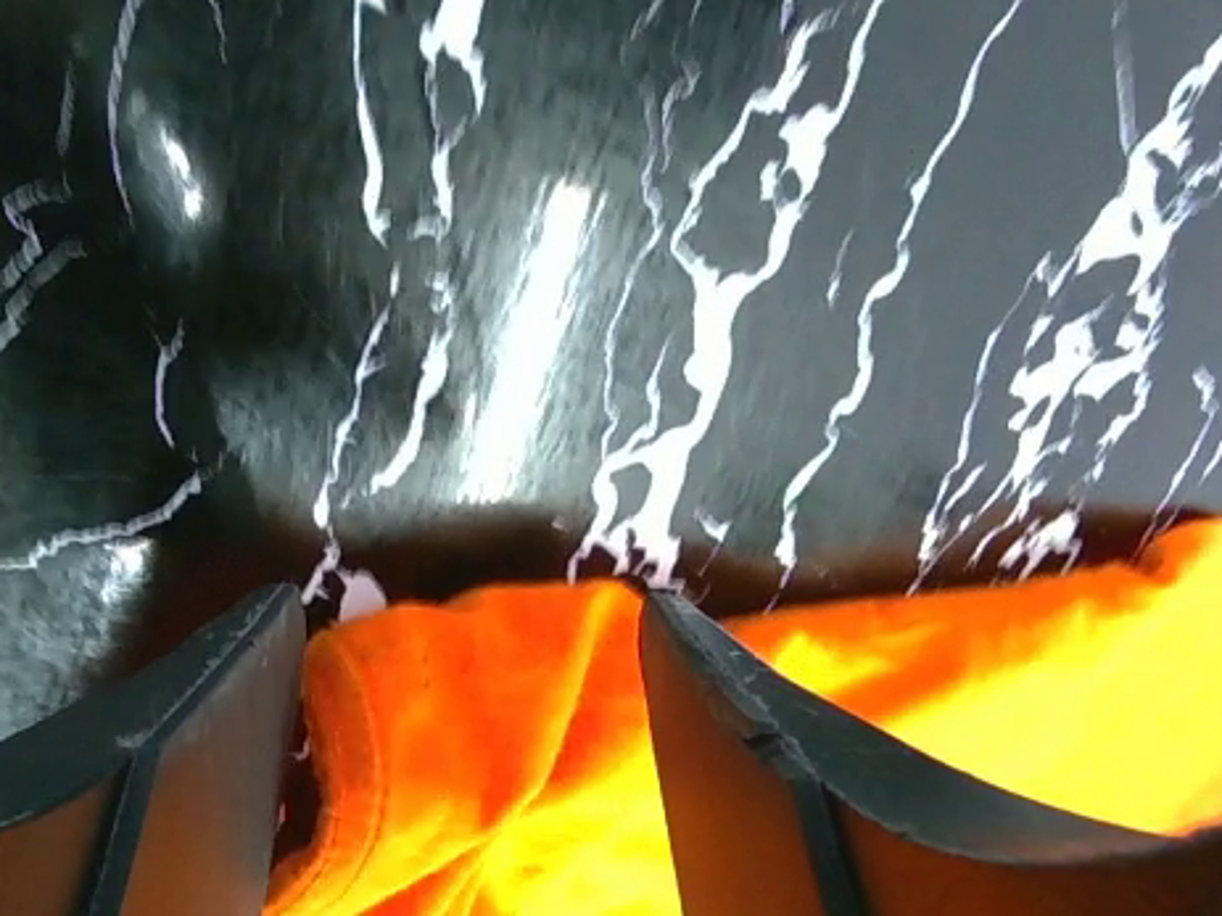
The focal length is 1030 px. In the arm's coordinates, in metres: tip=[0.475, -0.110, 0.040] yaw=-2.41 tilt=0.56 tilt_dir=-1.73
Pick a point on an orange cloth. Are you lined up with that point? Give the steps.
Orange cloth: at (513, 737)
Spot straight below the gripper: (407, 521)
Gap right in the image ≈ 0.005 m
Gap up in the image ≈ -0.023 m
Image right, in the arm's axes = (cos(yaw), sin(yaw)) = (cos(-2.41), sin(-2.41)) = (-0.744, -0.668)
Image up, in the arm's axes = (-sin(yaw), cos(yaw)) = (0.668, -0.744)
Move = gap right · image right + gap up · image up = 0.005 · (-0.744, -0.668) + (-0.023) · (0.668, -0.744) = (-0.019, 0.014) m
New position = tip + move = (0.475, -0.110) + (-0.019, 0.014) = (0.456, -0.096) m
Length of the move = √((-0.019)² + 0.014²) = 0.024 m
Lined up (within 0.02 m)? 0.024 ≥ 0.02, so no
